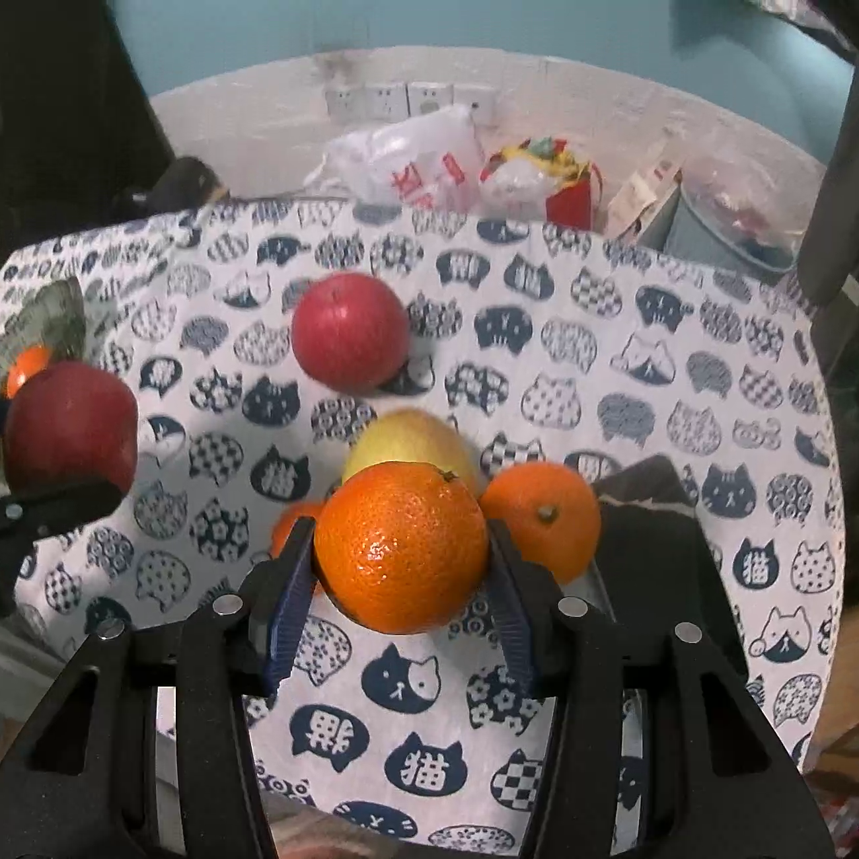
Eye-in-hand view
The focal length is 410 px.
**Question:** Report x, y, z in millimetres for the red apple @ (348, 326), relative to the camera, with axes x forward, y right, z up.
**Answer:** (209, -27, 53)

